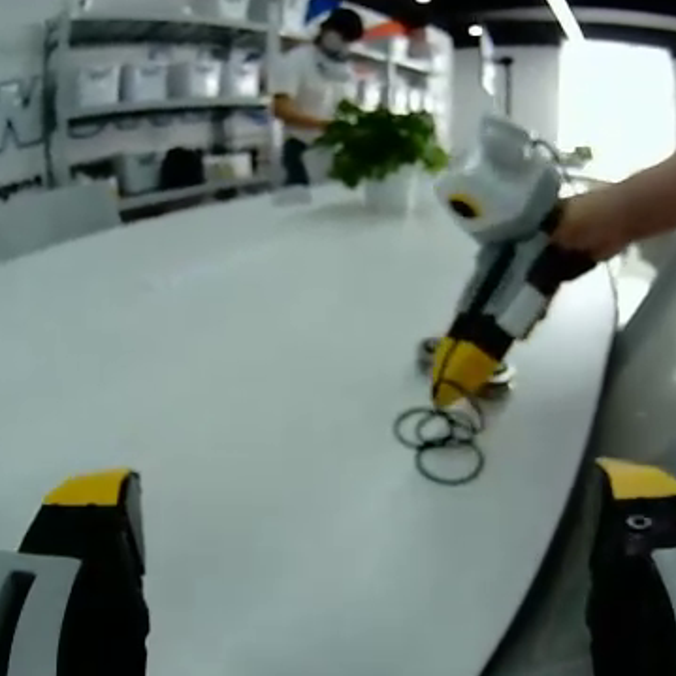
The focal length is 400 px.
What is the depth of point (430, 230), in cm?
85.1
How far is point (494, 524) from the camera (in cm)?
19.4
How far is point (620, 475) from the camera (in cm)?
8.5
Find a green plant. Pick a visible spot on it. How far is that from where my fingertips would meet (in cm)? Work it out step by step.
Where the fingertips would meet: pixel (367, 474), depth ≈ 11.6 cm
Green plant: pixel (373, 144), depth ≈ 95.8 cm
Ahead = object depth - fingertip depth = 95.8 - 11.6 = 84.2 cm
Right of the fingertips ≈ 3.9 cm
Down from the fingertips ≈ -41.6 cm
Distance = √(ahead² + right² + down²) = √(84.2² + 3.9² + (-41.6)²) = 94.0 cm
